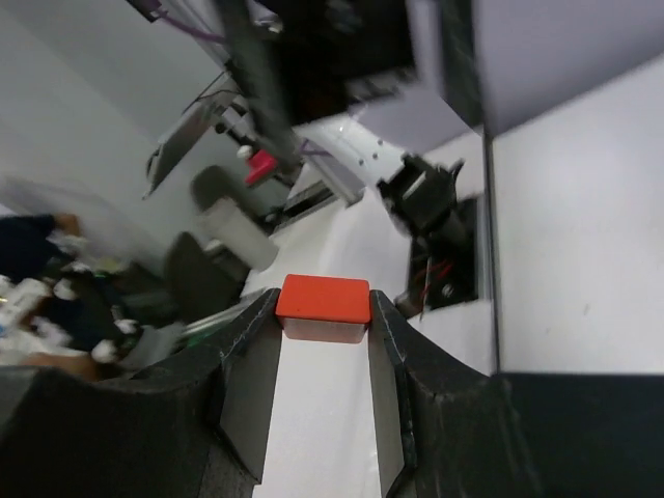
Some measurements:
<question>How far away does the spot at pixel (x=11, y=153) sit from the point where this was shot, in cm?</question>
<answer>222.7 cm</answer>
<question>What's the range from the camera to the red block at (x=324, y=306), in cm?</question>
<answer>12.7 cm</answer>
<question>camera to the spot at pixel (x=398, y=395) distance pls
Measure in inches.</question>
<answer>2.6 in</answer>
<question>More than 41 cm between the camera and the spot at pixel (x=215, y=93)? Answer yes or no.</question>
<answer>Yes</answer>
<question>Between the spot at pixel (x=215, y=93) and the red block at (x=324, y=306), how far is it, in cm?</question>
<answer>83.8 cm</answer>
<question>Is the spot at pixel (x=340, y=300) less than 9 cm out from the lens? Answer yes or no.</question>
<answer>No</answer>
